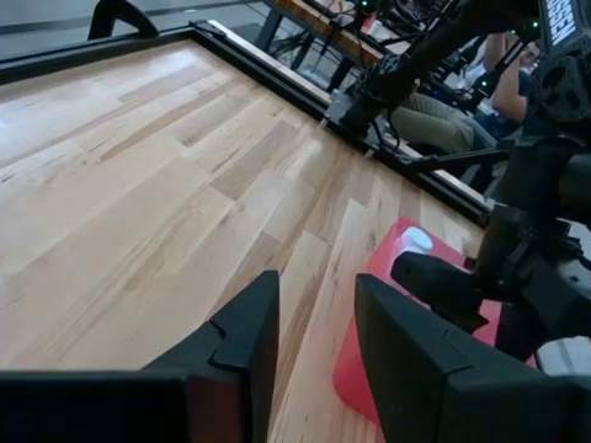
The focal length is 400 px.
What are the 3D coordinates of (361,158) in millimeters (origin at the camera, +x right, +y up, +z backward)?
(125, 121, -766)

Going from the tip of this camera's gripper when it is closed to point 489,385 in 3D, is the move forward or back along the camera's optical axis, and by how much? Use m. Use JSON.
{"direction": "back", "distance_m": 0.055}

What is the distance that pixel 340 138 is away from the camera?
78.8 centimetres

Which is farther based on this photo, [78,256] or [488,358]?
[78,256]

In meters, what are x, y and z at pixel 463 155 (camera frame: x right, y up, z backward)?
(0.322, 0.126, -0.771)

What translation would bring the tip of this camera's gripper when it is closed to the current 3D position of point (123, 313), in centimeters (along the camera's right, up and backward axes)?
(-14.0, -5.1, -19.4)

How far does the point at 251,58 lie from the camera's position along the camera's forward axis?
32.12 inches

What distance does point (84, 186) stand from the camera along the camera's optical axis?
0.374 m

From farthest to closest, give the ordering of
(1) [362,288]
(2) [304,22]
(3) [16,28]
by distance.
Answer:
(3) [16,28], (2) [304,22], (1) [362,288]

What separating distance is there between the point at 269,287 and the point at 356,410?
0.299 meters

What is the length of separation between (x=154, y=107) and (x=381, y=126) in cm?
45.0

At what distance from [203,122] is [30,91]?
0.214 meters

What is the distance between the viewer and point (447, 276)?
0.299 metres

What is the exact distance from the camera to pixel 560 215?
306 millimetres

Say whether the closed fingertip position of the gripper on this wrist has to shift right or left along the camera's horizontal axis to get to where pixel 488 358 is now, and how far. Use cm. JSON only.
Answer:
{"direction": "right", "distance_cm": 2.3}

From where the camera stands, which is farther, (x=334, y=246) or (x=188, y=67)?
(x=188, y=67)

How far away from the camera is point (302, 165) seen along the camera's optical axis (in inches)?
24.65

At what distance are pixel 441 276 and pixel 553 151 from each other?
12.5 centimetres

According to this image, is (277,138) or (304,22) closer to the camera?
(277,138)

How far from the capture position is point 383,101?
74.3 centimetres

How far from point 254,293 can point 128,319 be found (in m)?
0.250

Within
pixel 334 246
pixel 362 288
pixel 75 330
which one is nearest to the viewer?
pixel 362 288

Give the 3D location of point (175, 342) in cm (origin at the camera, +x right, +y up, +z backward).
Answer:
(-9.4, -9.5, -30.8)

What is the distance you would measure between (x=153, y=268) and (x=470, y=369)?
324 mm

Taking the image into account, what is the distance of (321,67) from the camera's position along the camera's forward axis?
10.461 ft

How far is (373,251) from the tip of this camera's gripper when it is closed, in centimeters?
45.0

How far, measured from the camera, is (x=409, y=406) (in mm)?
79
